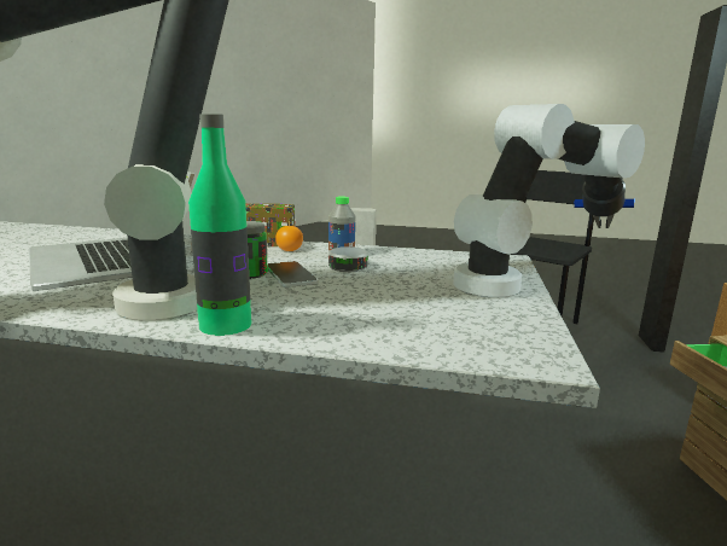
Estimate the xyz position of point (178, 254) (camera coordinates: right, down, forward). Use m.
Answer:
(-0.291, -0.030, 0.747)

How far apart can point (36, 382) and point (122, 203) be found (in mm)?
1794

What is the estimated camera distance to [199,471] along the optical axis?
59.97 inches

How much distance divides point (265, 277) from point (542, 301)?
0.524 meters

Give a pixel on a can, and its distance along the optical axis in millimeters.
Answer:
(348, 259), 976 millimeters

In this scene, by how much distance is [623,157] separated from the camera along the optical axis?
0.844 metres

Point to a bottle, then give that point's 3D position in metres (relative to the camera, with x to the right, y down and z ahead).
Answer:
[219,238], at (-0.194, -0.046, 0.638)

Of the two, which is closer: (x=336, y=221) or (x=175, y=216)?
(x=175, y=216)

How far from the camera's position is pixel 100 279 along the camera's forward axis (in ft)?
2.931

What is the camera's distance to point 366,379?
24.44 inches

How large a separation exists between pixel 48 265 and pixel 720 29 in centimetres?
257.8

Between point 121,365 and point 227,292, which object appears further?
point 121,365

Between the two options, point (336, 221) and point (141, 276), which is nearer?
point (141, 276)

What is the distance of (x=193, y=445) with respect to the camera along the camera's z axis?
164.8 centimetres

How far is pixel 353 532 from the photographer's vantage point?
131.0 centimetres

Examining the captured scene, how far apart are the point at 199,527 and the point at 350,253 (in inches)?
35.71

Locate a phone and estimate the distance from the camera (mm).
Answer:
(291, 274), 936 mm

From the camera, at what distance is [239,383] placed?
2.046 meters

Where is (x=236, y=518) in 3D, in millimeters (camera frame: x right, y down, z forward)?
(-358, 689, 1345)

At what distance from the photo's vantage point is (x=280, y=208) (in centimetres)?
115.4
